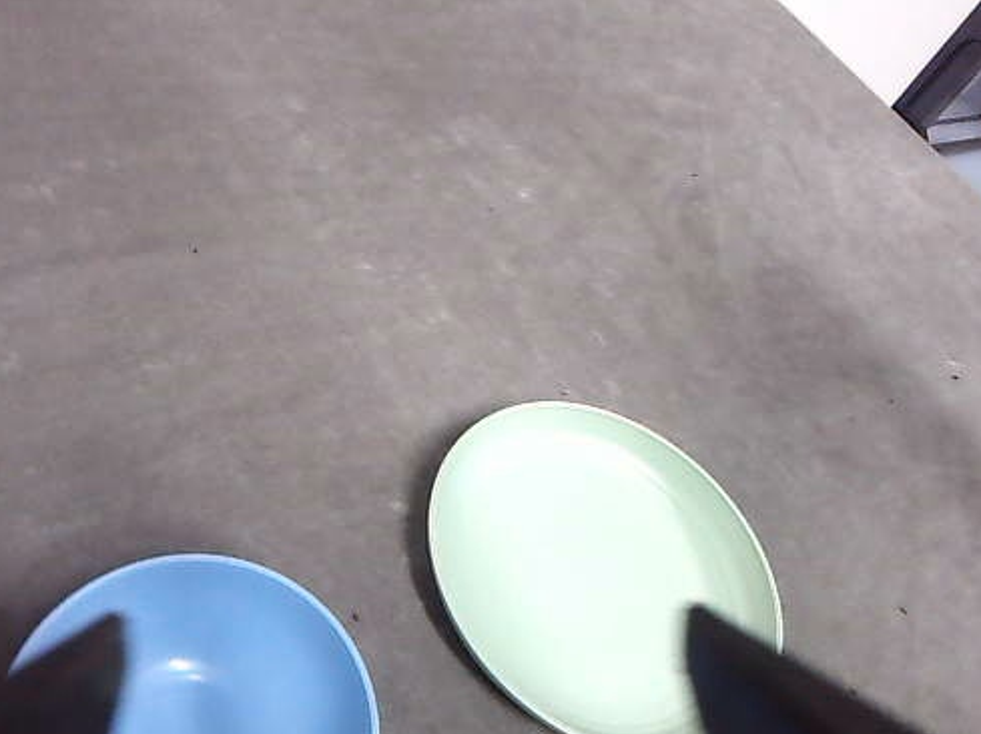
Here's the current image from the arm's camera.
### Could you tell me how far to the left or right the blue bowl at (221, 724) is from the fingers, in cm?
7.8 left

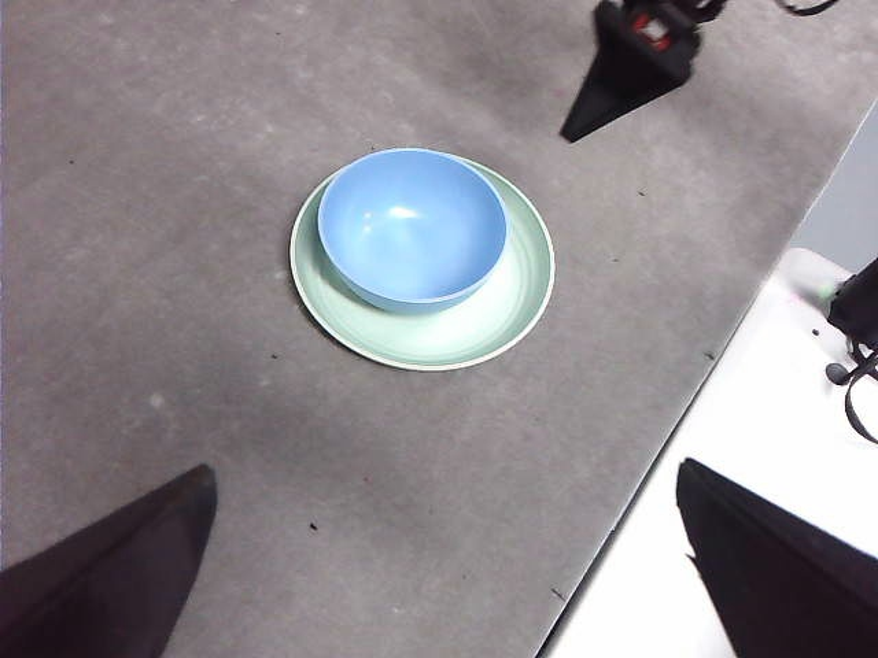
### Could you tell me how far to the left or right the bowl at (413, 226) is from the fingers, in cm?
3.0 left

